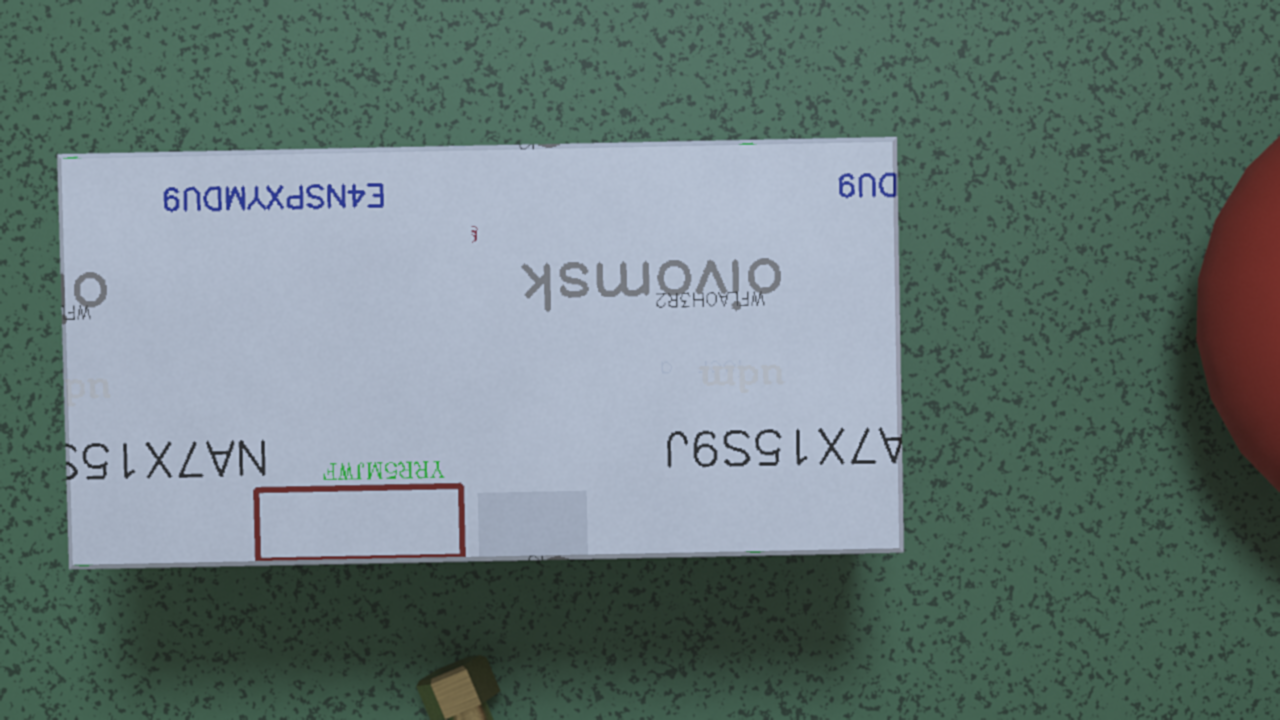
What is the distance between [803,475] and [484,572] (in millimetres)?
100

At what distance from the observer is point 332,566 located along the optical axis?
46.9cm

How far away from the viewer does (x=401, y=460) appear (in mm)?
389

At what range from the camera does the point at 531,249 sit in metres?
0.388

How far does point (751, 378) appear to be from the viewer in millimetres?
389

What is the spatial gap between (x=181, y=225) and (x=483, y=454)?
0.196 feet

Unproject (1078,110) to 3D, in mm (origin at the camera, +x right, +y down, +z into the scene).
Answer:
(83, -47, 466)

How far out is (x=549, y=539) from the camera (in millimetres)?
390

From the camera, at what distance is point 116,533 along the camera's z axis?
39.0 centimetres

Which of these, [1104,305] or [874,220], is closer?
[874,220]

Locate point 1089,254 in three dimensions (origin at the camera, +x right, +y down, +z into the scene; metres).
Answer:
(0.085, -0.020, 0.467)

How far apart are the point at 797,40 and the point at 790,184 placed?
84 millimetres

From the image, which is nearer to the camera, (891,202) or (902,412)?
(891,202)

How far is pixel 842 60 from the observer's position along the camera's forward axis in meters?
0.465

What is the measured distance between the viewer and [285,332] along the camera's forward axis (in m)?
0.389

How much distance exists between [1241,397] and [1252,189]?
3.6 cm

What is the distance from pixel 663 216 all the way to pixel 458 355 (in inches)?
1.54

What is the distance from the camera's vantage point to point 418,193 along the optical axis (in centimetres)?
38.8

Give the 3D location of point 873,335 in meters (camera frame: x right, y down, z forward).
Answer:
(0.037, -0.004, 0.388)

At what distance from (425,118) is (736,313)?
10.3 cm
